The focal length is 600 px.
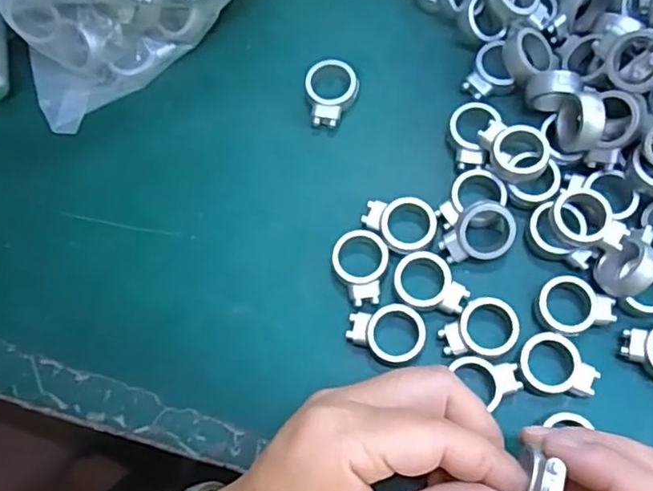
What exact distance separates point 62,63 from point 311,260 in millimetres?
163

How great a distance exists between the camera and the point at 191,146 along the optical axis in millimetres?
310

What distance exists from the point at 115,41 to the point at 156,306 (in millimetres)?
131

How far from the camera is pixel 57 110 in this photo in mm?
315

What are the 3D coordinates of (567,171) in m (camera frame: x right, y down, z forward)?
(0.114, -0.035, 0.280)

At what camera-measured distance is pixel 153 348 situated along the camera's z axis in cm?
28.0

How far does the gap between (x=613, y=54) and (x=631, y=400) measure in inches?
6.02

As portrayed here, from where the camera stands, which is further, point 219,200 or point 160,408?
point 219,200

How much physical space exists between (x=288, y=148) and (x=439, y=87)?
0.083 metres

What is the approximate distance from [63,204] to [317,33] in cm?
15.5

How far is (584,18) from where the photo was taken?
0.988 ft

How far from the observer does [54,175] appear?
0.309 metres

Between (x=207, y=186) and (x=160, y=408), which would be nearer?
(x=160, y=408)

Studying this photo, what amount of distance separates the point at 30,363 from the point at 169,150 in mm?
120

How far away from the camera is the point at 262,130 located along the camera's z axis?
31.0 cm

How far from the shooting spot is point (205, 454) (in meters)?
0.261

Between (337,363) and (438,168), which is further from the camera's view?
(438,168)

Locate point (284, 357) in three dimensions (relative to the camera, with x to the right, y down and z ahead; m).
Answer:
(-0.018, 0.051, 0.271)

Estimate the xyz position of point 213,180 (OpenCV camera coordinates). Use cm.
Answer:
(-5.5, -3.2, 30.3)

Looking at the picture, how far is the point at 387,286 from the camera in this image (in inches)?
10.72

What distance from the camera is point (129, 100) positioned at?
319 mm
